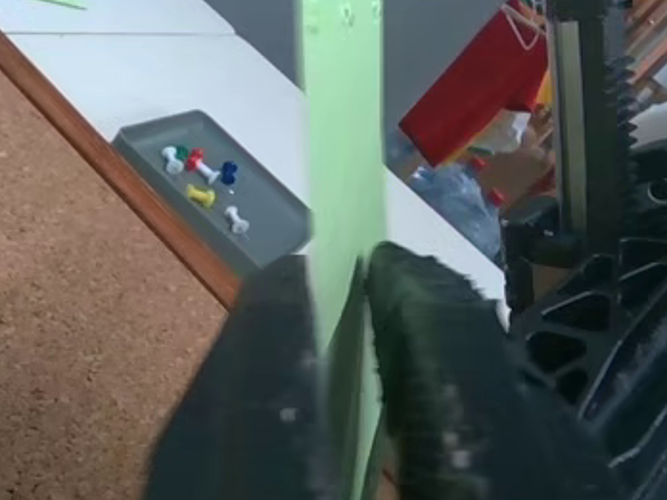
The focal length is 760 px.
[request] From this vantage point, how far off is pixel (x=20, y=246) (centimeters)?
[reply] Around 21.4 cm.
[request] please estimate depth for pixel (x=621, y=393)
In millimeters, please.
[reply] The camera is 98 mm from pixel (x=621, y=393).
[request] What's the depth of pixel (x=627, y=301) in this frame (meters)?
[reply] About 0.118 m from the camera.
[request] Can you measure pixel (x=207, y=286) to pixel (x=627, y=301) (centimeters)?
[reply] Just about 17.5 cm.
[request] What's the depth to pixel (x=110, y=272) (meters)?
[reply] About 0.235 m.
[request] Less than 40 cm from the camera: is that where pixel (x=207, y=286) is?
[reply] yes
